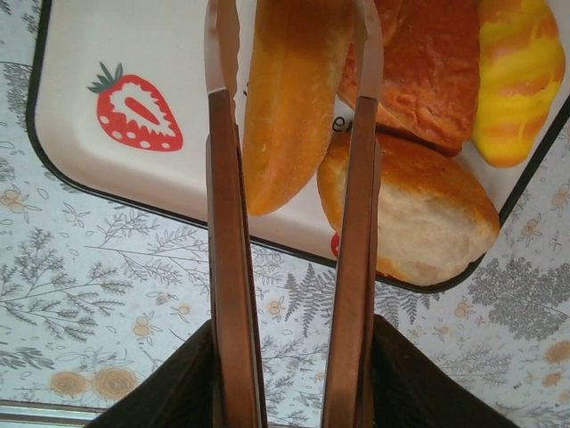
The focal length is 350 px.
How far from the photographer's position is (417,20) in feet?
0.663

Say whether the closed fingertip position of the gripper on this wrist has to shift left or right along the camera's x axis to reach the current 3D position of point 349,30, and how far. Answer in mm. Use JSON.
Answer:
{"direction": "right", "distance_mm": 29}

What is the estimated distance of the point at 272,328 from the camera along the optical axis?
314 mm

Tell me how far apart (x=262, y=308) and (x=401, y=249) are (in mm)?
137

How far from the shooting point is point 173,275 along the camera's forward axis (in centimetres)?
28.4

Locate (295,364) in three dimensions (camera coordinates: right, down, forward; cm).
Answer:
(0.9, 14.1, 33.2)

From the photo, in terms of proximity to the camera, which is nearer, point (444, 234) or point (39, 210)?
point (444, 234)

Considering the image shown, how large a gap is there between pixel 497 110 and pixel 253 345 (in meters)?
0.240

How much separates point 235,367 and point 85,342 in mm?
287

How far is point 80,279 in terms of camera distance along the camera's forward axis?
10.86 inches

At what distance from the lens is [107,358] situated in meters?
0.305

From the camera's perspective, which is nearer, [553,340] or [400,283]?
[400,283]

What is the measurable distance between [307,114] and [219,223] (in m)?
0.119

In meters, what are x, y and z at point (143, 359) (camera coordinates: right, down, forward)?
(-0.128, 0.128, 0.310)

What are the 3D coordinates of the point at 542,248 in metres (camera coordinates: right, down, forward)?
(0.238, 0.029, 0.318)

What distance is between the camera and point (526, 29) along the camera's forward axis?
0.210 meters

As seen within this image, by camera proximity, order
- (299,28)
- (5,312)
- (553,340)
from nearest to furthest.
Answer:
(299,28), (5,312), (553,340)

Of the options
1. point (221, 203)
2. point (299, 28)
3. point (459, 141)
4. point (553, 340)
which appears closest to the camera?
point (221, 203)

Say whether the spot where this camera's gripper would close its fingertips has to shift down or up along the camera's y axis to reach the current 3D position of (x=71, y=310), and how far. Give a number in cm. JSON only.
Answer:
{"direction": "down", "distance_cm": 4.5}

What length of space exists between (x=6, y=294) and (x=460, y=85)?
36.5 cm

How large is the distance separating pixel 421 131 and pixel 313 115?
8.8 cm

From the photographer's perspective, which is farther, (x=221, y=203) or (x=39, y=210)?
(x=39, y=210)

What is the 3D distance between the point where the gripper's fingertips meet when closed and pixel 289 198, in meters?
0.123

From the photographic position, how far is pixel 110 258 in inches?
10.73

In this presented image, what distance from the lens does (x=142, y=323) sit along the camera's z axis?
0.296m

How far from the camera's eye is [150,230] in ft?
0.881

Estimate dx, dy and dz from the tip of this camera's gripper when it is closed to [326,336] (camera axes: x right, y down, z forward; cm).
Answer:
(3.6, 7.9, 22.9)
